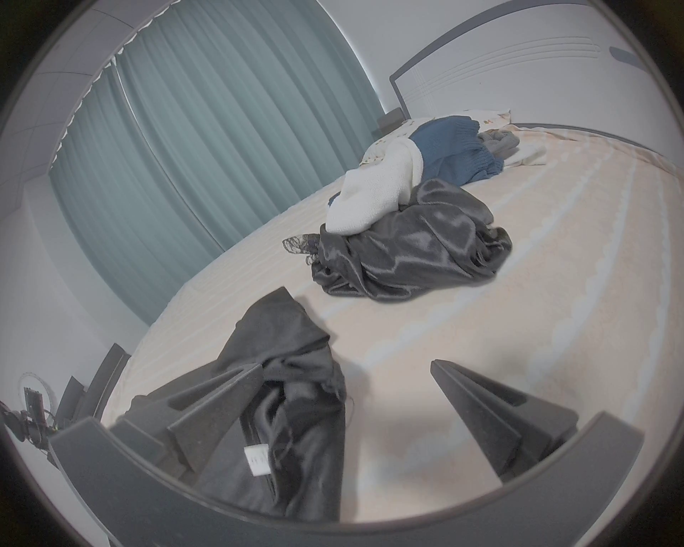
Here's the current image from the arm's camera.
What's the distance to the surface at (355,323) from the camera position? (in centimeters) Roughly 17.0 cm from the viewpoint.
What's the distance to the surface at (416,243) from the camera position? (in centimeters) Roughly 14.9 cm from the viewpoint.
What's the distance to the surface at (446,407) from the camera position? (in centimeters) Roughly 8.5 cm from the viewpoint.
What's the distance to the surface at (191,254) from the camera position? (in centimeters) Roughly 137.8 cm from the viewpoint.
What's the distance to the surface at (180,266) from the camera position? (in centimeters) Roughly 140.2 cm from the viewpoint.
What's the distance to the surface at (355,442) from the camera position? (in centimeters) Roughly 9.2 cm from the viewpoint.
